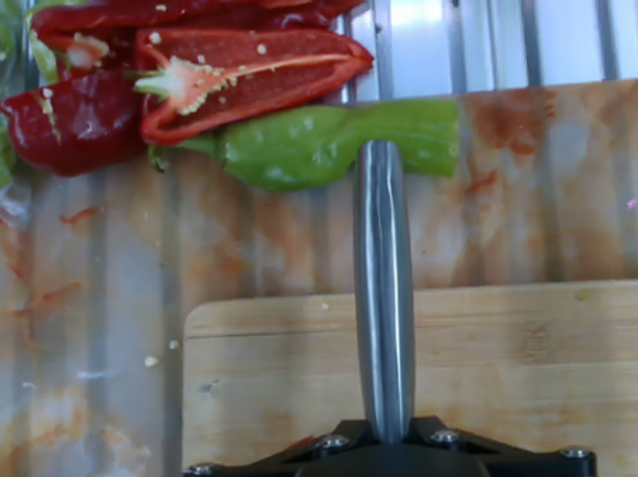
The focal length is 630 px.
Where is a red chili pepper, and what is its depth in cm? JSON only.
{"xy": [75, 117], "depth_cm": 31.4}
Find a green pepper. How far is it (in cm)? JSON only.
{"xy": [288, 152], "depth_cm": 31.9}
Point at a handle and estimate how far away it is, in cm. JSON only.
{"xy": [385, 321], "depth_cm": 15.7}
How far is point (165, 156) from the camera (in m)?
0.351
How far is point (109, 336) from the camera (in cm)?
33.8
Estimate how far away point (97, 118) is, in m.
0.319
